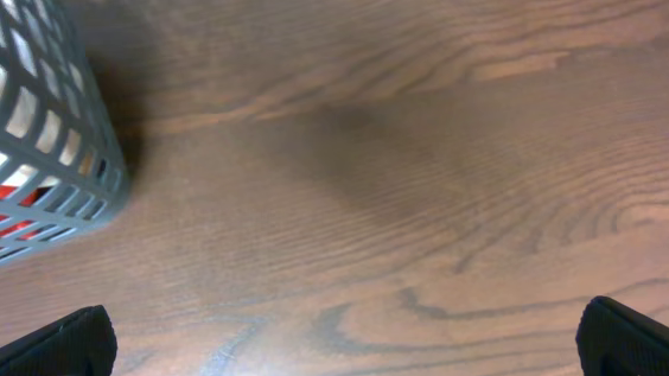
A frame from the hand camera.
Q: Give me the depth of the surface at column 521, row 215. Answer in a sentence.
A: The surface at column 521, row 215 sits 35.5 centimetres from the camera.
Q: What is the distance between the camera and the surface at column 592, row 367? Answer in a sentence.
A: In camera coordinates, the surface at column 592, row 367 has a depth of 8.3 centimetres.
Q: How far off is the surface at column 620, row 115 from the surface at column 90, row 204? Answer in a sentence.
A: The actual distance between the surface at column 90, row 204 and the surface at column 620, row 115 is close to 49.1 centimetres.
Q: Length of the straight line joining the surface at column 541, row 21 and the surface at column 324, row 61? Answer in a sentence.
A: A string stretched from the surface at column 541, row 21 to the surface at column 324, row 61 would measure 24.6 centimetres.
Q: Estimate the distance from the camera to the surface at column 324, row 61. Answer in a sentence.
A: The estimated depth of the surface at column 324, row 61 from the camera is 38.6 centimetres.
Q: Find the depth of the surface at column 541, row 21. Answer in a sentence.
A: Looking through the camera, the surface at column 541, row 21 is about 41.4 centimetres away.
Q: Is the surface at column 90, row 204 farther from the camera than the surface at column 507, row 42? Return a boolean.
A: False
